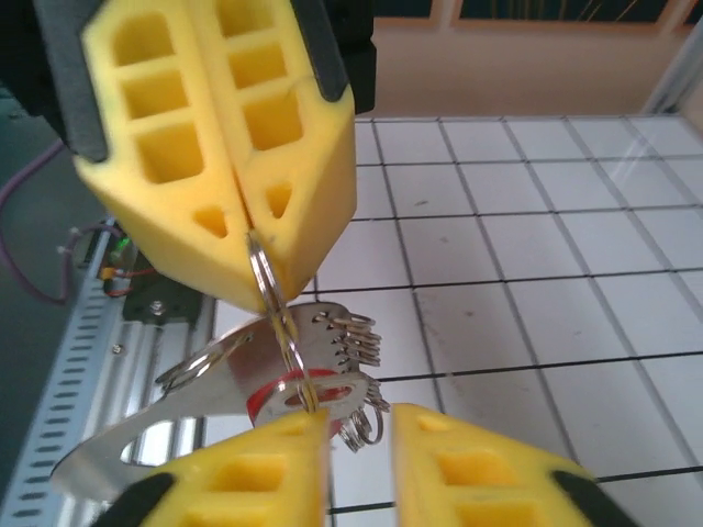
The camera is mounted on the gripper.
Please tell me the depth of the slotted aluminium rail near (x=77, y=362) as seen from the camera. Answer in inches. A rough figure will do.
Answer:
~15in.
Of the surface at (x=430, y=139) and the surface at (x=221, y=318), which lies nearer to the camera?
Answer:
The surface at (x=221, y=318).
From this vantage point, how far off is the surface at (x=570, y=199) in inches? A rough figure will do.
Answer:
~22in.
the surface at (x=224, y=311) vs the surface at (x=267, y=177), which is further away
Answer:
The surface at (x=224, y=311).
Distance from camera to the surface at (x=566, y=412): does it exceed 10in? Answer yes or no.
Answer:
Yes.
depth of the surface at (x=472, y=405)
Answer in inches. A rough figure will do.
Answer:
~15in.
